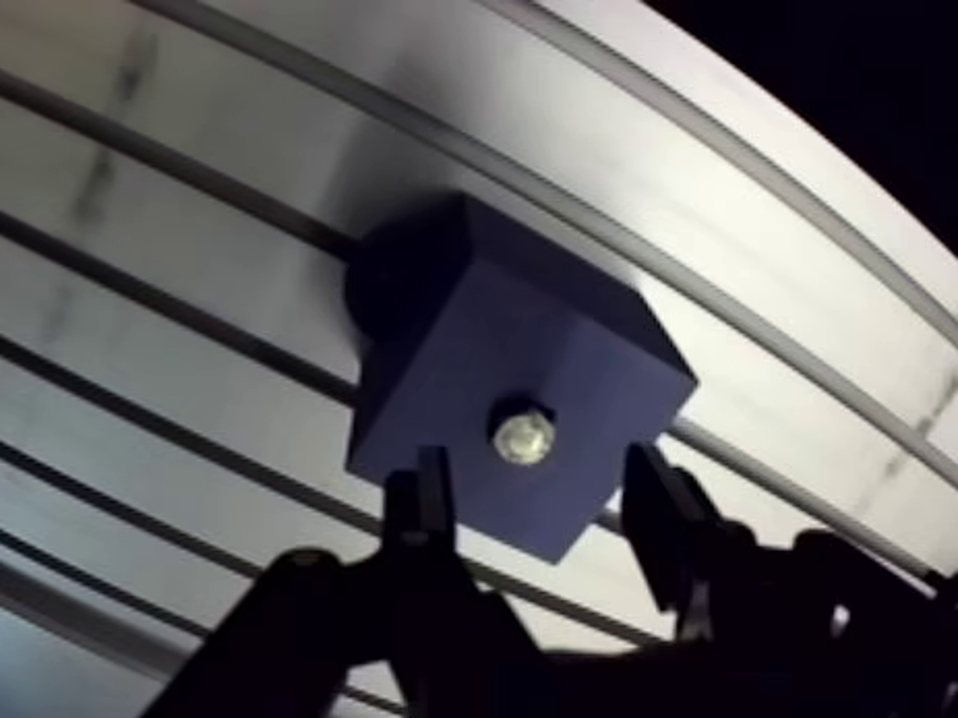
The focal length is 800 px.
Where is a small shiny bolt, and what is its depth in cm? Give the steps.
Pixel: (522, 439)
Endpoints: (493, 437), (553, 437)
Apparent size = 553 - 493 = 60 px
Actual size ≈ 1.7 cm
Distance = focal length · actual size / apparent size = 800 · 1.7 / 60 = 22.7 cm
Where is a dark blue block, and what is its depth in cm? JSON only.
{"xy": [497, 323], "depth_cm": 20.7}
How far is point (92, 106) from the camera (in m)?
0.25
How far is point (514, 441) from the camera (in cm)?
21.8
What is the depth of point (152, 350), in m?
0.29
